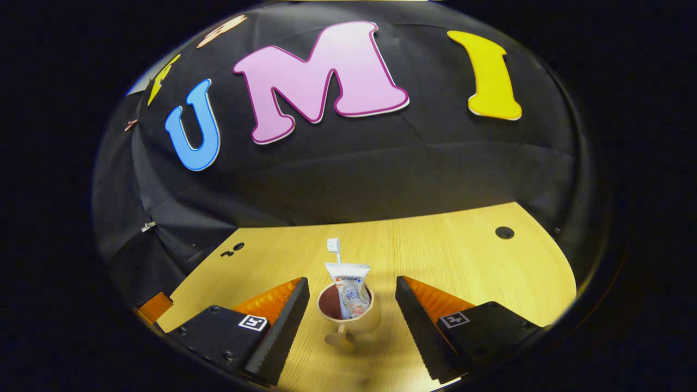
The white toothpaste tube near (349,286) appears at a camera distance of 0.169 meters.
Measured in 3D, the distance from the beige cup near (364,322) to the white toothpaste tube near (349,286) is 0.076 meters.
Of the beige cup near (364,322) and the light wooden table near (463,256), the one sitting further away is the light wooden table.
The depth at point (217,112) is 0.318 meters.
For point (305,265) versus point (464,112), the deeper object is point (305,265).
In the real scene, the light wooden table near (463,256) and point (298,114) are separated by 0.498 meters, point to point.
Along the camera's viewing axis, point (384,234) is 0.445 meters out.
